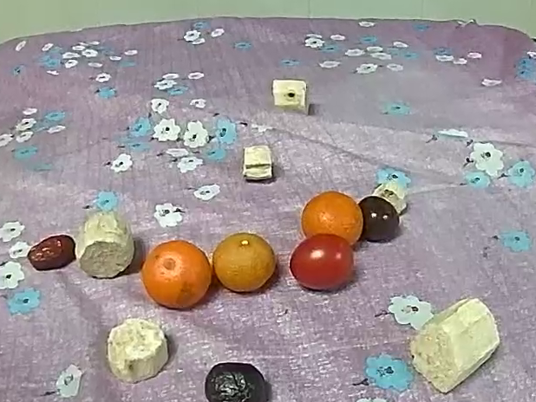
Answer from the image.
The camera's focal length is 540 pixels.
Question: What's the actual width across the red tomato (centimeters)?
Answer: roughly 3.1 cm

Question: What's the actual width across the orange at pixel x=244, y=260 (centimeters)?
Answer: roughly 3.1 cm

Question: I'm wondering how far the red tomato at pixel x=321, y=263 is from the orange at pixel x=244, y=260. In centimeters, please.
Answer: roughly 3.7 cm

